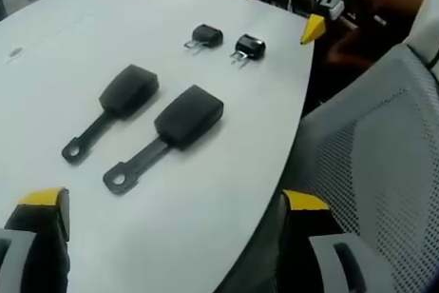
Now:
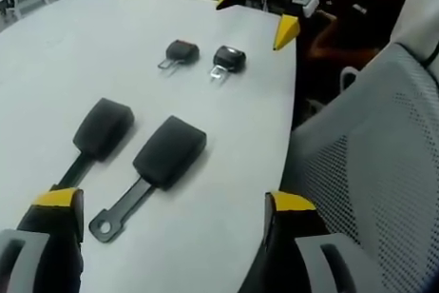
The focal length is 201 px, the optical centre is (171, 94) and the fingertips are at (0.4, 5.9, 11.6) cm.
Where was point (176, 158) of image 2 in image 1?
[194, 122]
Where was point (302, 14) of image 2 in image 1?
[328, 16]
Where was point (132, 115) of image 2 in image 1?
[157, 82]
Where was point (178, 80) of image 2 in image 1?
[201, 59]
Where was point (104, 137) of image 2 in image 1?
[128, 98]
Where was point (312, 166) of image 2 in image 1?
[319, 148]
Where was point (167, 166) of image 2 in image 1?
[185, 129]
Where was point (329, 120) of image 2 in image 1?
[337, 108]
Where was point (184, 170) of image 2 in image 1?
[201, 134]
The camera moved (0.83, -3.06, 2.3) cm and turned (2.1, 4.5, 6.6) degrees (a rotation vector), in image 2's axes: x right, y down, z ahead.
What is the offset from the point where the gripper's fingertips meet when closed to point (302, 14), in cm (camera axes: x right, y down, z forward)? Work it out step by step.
In image 1: (328, 16)
Lens distortion: too large to triangulate
Depth: about 20.8 cm
Right of the camera: about 17.3 cm
Down from the camera: about -10.5 cm
From the fingertips = (right, down, depth) - fingertips = (17.3, -10.5, 20.8) - (0.4, 5.9, 11.6) = (16.9, -16.4, 9.2) cm
Between the fingers? no
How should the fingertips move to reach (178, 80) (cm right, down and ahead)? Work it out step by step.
In image 1: (201, 59)
Lens distortion: too large to triangulate
Depth: about 33.5 cm
Right of the camera = (x - centre x) * depth / focal length = (178 - 171) * 33.5 / 201 = 1.2 cm
Down from the camera = (y - centre y) * depth / focal length = (80 - 94) * 33.5 / 201 = -2.3 cm
From the fingertips = (right, down, depth) - fingertips = (1.2, -2.3, 33.5) - (0.4, 5.9, 11.6) = (0.8, -8.2, 21.9) cm
Between the fingers? no
